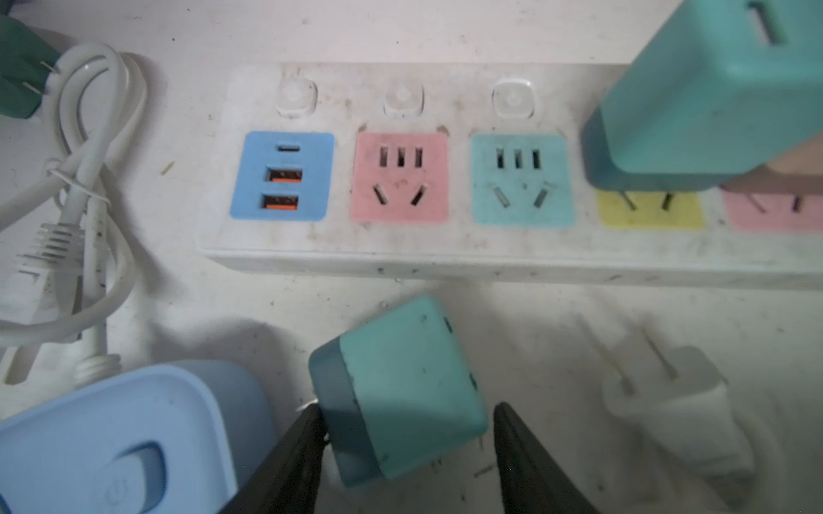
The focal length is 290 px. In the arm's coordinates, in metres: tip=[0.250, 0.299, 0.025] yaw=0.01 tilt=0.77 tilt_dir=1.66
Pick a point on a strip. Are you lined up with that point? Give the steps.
Strip: pixel (401, 262)
Going straight down, the gripper lands at: (407, 417)
Gap right in the picture ≈ -0.001 m
Gap up in the picture ≈ 0.046 m
Picture right, in the arm's axes = (cos(yaw), sin(yaw)) = (cos(0.01), sin(0.01)) = (1.000, 0.010)
Picture up, in the arm's axes = (-sin(yaw), cos(yaw)) = (-0.010, 1.000)
Move = gap right · picture right + gap up · picture up = -0.001 · (1.000, 0.010) + 0.046 · (-0.010, 1.000) = (-0.001, 0.046) m
New position = tip + move = (0.250, 0.299) + (-0.001, 0.046) = (0.249, 0.345) m
Distance to move = √((-0.001)² + 0.046²) = 0.046 m
Lined up (within 0.02 m)? 0.046 ≥ 0.02, so no
